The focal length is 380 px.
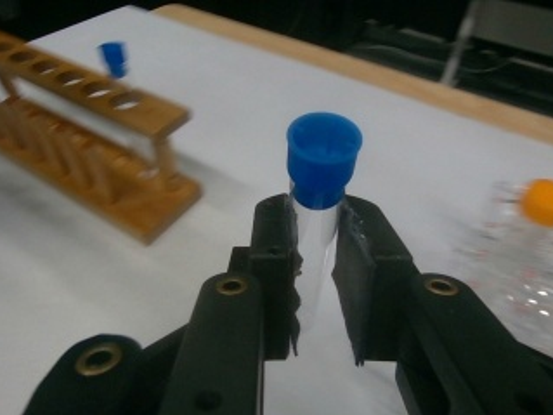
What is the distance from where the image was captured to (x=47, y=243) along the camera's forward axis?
0.934ft

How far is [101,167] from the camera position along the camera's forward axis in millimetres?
271

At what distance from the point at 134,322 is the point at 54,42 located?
18.37 inches

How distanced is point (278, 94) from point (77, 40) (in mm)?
312

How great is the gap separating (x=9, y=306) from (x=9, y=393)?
0.195 ft

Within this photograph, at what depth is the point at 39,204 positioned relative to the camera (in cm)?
31.3

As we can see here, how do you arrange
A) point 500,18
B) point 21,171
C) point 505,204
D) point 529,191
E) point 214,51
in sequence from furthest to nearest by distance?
point 500,18 → point 214,51 → point 21,171 → point 505,204 → point 529,191

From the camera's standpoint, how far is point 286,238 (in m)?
0.078

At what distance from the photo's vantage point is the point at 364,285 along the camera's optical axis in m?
0.077

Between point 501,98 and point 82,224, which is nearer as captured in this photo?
point 82,224

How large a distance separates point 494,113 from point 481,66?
1642 mm

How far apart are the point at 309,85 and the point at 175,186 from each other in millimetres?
239

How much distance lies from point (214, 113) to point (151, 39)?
218mm

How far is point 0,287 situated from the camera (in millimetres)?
258

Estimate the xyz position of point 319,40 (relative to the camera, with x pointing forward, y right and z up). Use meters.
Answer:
(1.668, 0.193, 0.739)

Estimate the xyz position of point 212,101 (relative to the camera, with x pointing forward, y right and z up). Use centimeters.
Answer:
(43.0, -7.3, 12.1)

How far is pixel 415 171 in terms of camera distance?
0.358 meters

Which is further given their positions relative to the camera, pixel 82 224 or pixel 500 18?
pixel 500 18

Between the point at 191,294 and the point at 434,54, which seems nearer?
the point at 191,294

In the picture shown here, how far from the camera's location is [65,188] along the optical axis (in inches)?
12.08

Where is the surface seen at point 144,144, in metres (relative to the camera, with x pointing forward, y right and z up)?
(0.313, -0.109, 0.052)

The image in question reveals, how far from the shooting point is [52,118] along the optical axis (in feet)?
1.203

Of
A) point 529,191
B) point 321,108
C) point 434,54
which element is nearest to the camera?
point 529,191
